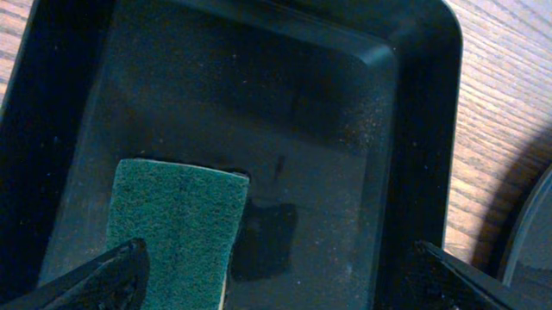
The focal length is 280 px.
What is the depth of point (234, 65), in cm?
15.9
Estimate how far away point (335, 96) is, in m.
0.173
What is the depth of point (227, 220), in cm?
12.7
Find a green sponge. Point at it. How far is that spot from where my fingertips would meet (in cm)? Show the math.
Where the fingertips would meet: at (275, 254), depth ≈ 9.5 cm
Green sponge: at (178, 201), depth ≈ 12.2 cm
Forward = object depth - fingertip depth = 12.2 - 9.5 = 2.7 cm
Right of the fingertips ≈ -4.2 cm
Down from the fingertips ≈ -1.4 cm
Distance = √(forward² + right² + down²) = √(2.7² + (-4.2)² + (-1.4)²) = 5.2 cm
